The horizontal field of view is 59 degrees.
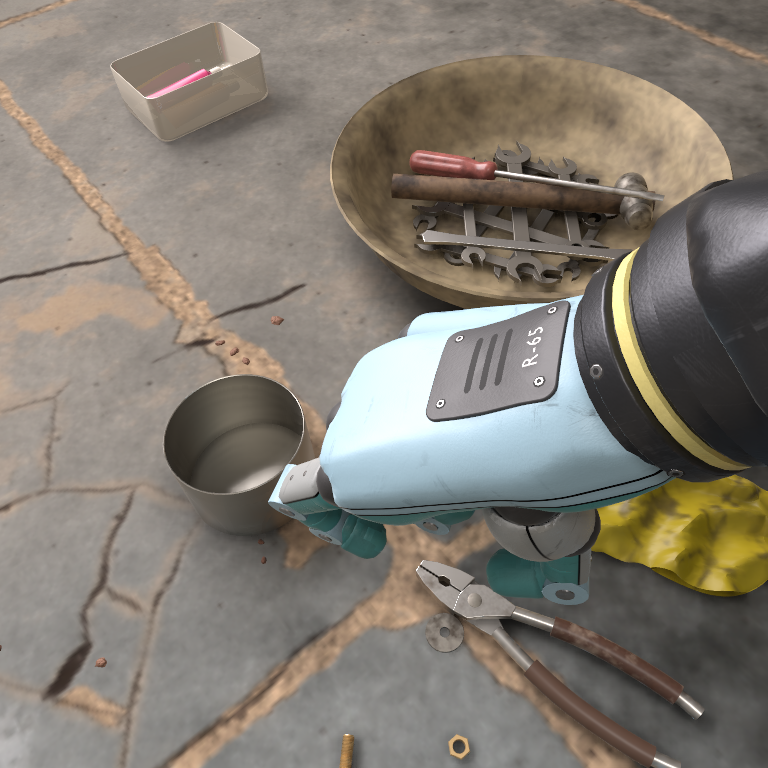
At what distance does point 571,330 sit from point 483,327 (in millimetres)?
32

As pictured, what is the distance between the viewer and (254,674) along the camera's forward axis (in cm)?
46.3

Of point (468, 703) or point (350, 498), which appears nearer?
point (350, 498)

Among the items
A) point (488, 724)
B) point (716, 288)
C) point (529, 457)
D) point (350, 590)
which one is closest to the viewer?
point (716, 288)

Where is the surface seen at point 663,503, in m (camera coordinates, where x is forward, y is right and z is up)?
(0.515, 0.211, -0.090)

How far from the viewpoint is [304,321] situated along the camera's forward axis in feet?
2.139

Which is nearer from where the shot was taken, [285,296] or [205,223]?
[285,296]

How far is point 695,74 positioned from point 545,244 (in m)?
0.411

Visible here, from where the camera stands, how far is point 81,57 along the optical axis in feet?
3.200

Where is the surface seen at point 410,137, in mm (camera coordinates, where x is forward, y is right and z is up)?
(768, 30, 278)

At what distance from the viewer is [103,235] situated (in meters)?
0.741

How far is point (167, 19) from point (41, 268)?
53.5 cm

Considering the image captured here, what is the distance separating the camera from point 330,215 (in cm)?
74.2

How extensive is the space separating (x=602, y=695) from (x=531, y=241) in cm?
42.5

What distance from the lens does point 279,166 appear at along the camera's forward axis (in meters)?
0.799

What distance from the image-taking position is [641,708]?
0.438 meters

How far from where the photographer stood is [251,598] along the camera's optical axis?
49.4 centimetres

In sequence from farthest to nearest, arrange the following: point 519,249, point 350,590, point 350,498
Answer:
1. point 519,249
2. point 350,590
3. point 350,498

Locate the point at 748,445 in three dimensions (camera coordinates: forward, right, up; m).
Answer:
(0.136, 0.073, -0.012)

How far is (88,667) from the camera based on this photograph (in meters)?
0.471

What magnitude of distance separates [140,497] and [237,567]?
105 millimetres

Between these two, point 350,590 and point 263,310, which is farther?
point 263,310

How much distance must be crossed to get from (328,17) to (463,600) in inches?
34.97
